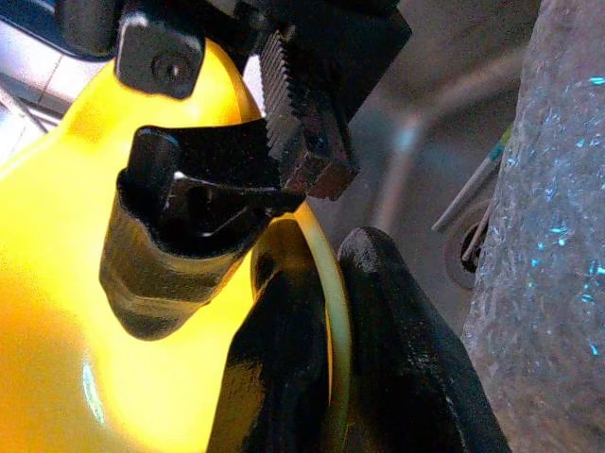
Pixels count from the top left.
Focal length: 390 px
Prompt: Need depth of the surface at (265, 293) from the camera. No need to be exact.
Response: 69 mm.

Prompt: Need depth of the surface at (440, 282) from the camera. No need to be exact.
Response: 370 mm.

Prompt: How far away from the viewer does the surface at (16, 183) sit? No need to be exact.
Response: 123 mm.

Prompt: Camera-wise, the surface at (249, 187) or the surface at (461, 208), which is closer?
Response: The surface at (249, 187).

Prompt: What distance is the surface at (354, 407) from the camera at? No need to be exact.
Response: 65 mm.

